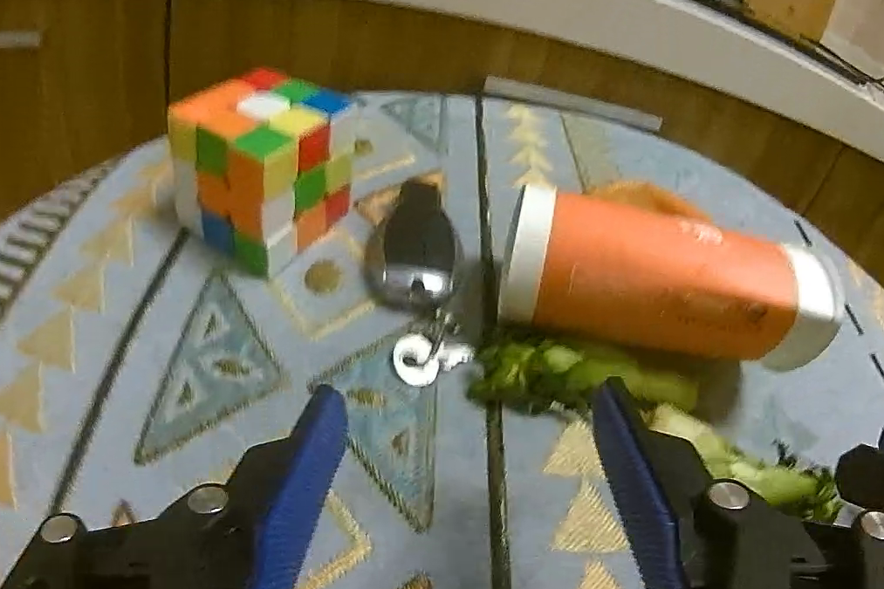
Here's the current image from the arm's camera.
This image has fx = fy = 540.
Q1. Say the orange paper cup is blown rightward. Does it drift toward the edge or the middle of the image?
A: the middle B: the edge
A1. B: the edge

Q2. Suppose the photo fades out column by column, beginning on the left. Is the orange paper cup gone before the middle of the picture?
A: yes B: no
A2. B: no

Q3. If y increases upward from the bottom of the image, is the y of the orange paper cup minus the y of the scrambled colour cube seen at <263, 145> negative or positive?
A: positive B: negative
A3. B: negative

